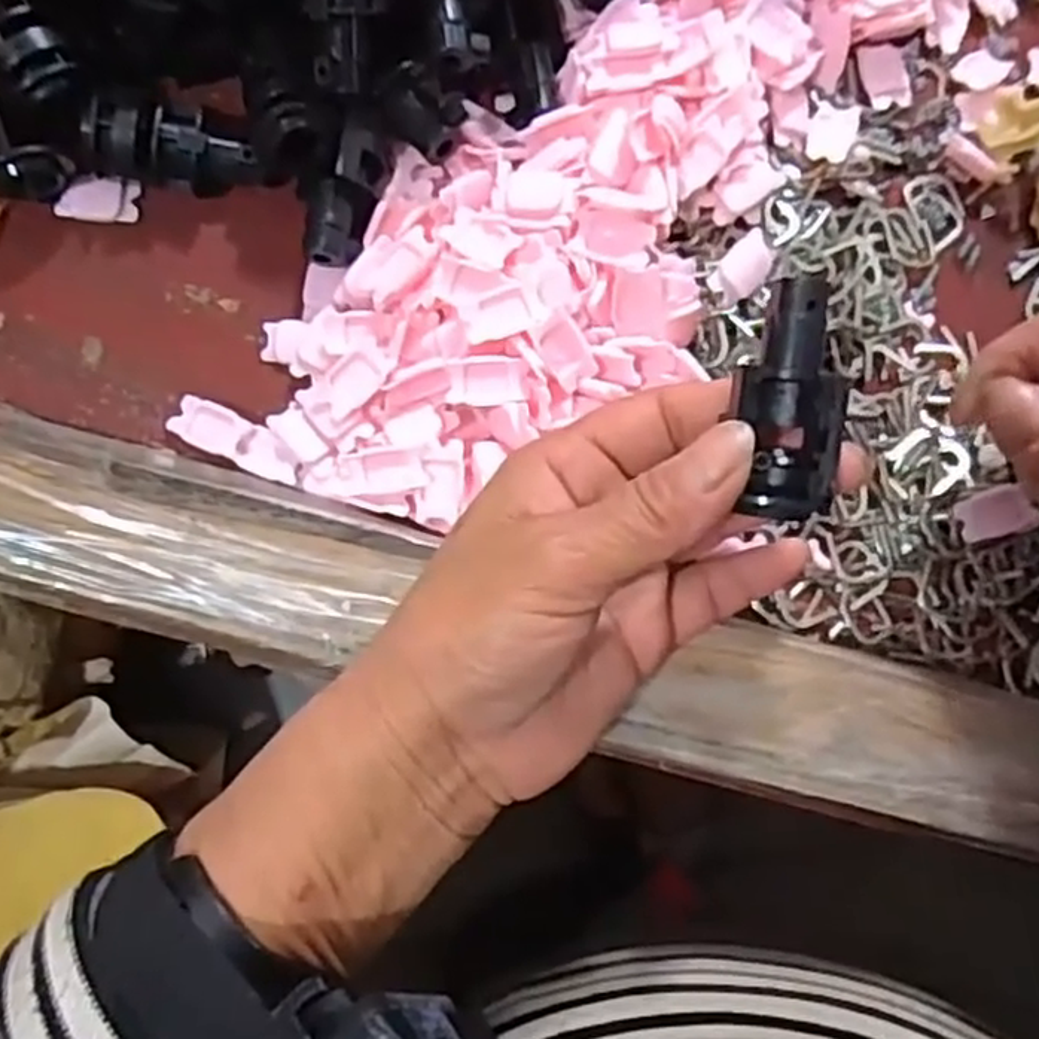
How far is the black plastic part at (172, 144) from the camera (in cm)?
29.1
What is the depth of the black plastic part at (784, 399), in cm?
22.5
